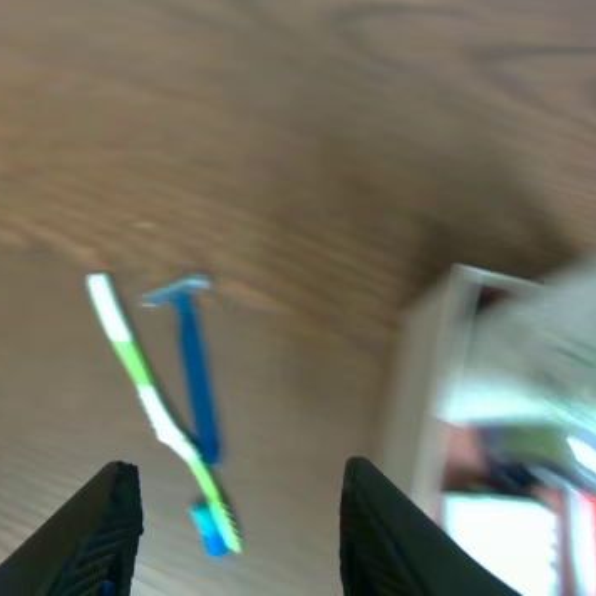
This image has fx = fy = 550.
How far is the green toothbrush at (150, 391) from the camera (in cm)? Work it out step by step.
True size ≈ 19.1 cm
Opposite edges: (89, 275), (235, 552)
Size in pixels = √((235 - 89)² + (552 - 275)²) = 313 px
Depth = focal length · true size / size in pixels = 550 · 19.1 / 313 = 33.6 cm
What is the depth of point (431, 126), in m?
0.392
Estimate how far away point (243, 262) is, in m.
0.362
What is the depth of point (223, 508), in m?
0.316
